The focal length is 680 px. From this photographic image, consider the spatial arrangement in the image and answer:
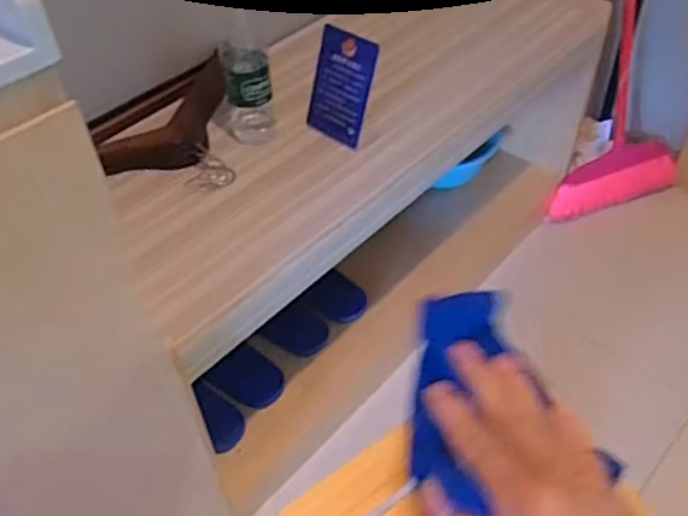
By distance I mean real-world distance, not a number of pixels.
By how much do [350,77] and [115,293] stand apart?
0.463 m

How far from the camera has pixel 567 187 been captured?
1.468 metres

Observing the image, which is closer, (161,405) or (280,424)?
(161,405)

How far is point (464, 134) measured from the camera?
0.974 metres

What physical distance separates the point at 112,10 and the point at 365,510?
98.5 cm

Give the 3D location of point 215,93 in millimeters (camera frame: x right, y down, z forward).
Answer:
(-192, -246, 1018)

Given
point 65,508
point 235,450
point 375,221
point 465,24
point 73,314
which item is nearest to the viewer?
point 73,314

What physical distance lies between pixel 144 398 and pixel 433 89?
640 mm

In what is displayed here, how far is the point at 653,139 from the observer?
151.2 cm

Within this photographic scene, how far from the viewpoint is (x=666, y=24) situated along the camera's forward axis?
1407mm

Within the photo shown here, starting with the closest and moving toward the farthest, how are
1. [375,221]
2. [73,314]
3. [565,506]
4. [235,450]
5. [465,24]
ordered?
1. [565,506]
2. [73,314]
3. [375,221]
4. [235,450]
5. [465,24]

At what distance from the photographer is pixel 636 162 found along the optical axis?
1.506 m

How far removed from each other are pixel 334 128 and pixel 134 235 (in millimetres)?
322

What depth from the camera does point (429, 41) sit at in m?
1.221

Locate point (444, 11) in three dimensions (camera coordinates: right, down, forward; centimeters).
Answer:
(18.3, -44.8, 123.4)

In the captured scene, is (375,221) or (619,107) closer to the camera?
(375,221)

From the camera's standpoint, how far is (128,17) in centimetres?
108.9

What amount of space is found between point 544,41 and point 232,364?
0.774m

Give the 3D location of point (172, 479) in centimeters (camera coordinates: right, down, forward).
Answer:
(-19.5, 25.1, 77.1)

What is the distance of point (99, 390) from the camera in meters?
0.663

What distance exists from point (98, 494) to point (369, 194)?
0.475 meters

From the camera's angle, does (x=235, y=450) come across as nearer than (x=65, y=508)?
No

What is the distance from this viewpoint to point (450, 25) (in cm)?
122.5
